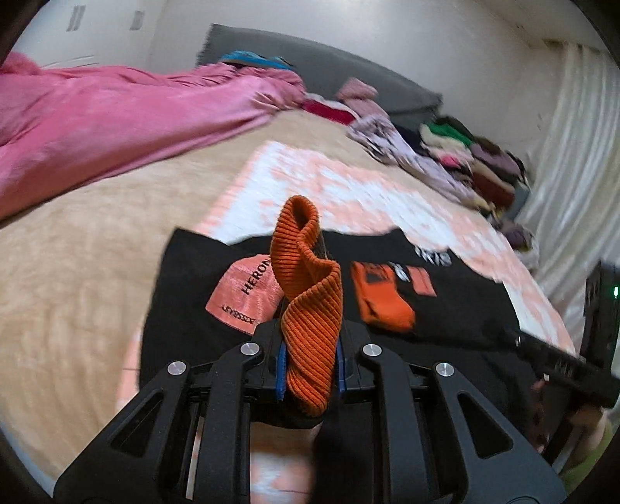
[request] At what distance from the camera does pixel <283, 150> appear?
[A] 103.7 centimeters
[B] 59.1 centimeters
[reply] [B] 59.1 centimeters
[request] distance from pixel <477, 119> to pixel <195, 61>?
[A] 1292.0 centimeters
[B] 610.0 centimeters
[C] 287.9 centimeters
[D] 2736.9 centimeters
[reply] [C] 287.9 centimeters
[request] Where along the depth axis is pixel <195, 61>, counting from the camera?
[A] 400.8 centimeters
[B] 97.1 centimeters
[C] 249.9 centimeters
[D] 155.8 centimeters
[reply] [D] 155.8 centimeters
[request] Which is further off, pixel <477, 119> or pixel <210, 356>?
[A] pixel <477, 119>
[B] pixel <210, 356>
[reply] [A] pixel <477, 119>
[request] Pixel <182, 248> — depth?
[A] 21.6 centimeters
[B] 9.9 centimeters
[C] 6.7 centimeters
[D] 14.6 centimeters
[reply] [A] 21.6 centimeters
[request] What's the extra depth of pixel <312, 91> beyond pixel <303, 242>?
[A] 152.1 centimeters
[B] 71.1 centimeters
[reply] [A] 152.1 centimeters
